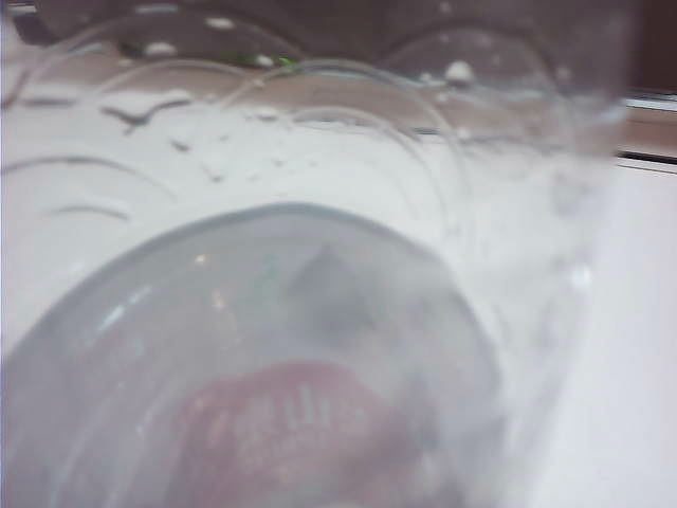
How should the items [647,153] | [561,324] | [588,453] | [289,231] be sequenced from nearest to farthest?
1. [588,453]
2. [561,324]
3. [289,231]
4. [647,153]

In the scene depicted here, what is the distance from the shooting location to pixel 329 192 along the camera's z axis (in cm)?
37.3

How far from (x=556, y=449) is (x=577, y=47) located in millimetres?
426

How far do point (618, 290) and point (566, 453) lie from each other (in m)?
0.12

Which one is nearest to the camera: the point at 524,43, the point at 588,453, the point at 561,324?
the point at 588,453

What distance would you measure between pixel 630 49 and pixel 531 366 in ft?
1.27

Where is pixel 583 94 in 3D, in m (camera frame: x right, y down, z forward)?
(0.250, -0.165, 0.506)

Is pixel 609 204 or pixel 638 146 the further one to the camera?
pixel 638 146

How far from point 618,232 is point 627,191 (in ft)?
0.22

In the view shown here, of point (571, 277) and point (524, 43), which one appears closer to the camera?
point (571, 277)

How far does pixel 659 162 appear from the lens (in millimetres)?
405

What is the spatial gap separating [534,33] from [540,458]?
0.44m

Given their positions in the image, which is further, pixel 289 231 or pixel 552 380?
pixel 289 231

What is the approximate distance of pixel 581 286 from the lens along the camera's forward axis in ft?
0.90

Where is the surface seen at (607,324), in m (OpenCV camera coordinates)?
(0.135, 0.037, 0.248)

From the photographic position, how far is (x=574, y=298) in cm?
26.5

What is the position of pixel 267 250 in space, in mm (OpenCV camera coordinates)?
(-49, -1, 304)

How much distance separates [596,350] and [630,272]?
77 mm

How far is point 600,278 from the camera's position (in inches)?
10.96

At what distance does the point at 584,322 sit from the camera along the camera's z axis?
249 mm

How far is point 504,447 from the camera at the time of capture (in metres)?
0.20

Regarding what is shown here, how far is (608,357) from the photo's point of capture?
0.755 feet

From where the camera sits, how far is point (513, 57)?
0.51 meters
